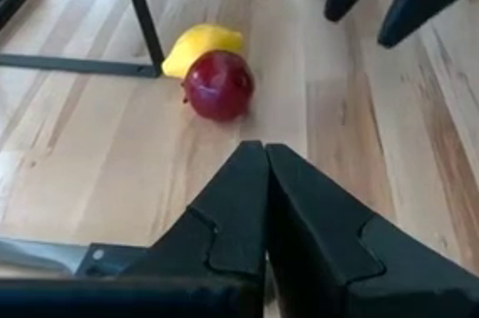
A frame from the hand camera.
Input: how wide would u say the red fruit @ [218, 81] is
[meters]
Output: 0.048 meters
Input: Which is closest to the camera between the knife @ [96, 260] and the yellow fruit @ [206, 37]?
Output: the knife
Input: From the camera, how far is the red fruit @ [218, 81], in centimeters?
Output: 35.8 centimeters
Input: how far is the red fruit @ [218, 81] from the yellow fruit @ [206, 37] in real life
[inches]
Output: 2.3 inches
